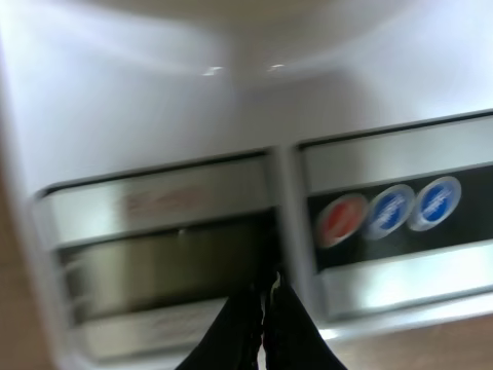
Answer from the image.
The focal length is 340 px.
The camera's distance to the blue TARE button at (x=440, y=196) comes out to 98 millimetres.
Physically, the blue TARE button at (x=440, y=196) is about 20 millimetres in length.
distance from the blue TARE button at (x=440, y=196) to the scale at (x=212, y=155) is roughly 68 millimetres
